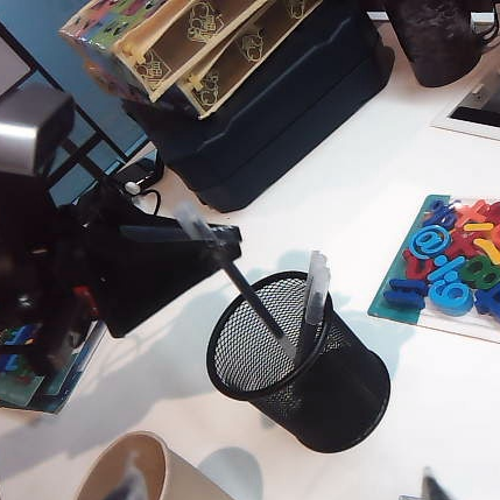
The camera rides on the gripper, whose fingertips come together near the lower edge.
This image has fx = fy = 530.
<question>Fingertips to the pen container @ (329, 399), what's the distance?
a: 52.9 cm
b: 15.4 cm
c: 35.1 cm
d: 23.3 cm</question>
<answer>d</answer>
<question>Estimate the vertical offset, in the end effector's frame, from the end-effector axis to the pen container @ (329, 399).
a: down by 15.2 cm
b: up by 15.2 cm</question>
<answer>a</answer>
